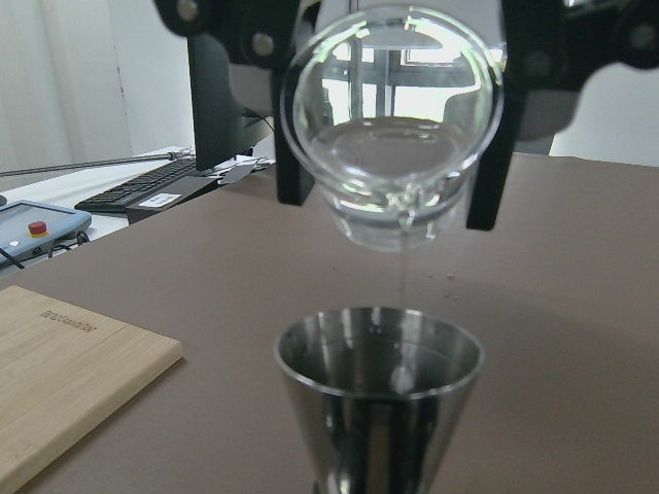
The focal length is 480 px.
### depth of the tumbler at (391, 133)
About 11.8 centimeters from the camera.

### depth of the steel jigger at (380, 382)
About 12.4 centimeters from the camera.

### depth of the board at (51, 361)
About 40.2 centimeters from the camera.

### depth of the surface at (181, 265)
About 61.2 centimeters from the camera.

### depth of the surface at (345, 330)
About 12.4 centimeters from the camera.

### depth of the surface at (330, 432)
About 9.7 centimeters from the camera.

